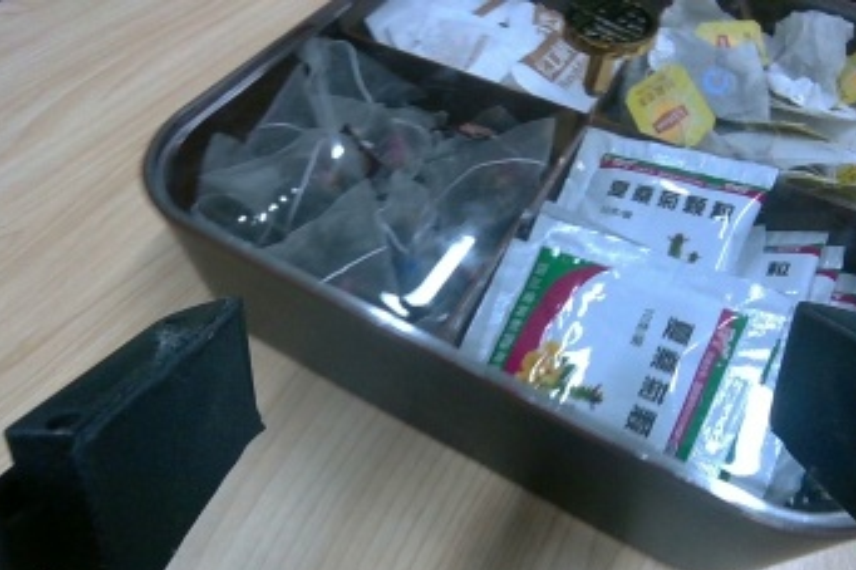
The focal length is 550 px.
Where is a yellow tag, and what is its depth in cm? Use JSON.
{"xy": [671, 111], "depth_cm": 21.6}
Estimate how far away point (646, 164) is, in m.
0.200
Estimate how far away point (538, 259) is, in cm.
17.5
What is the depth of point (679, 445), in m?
0.147
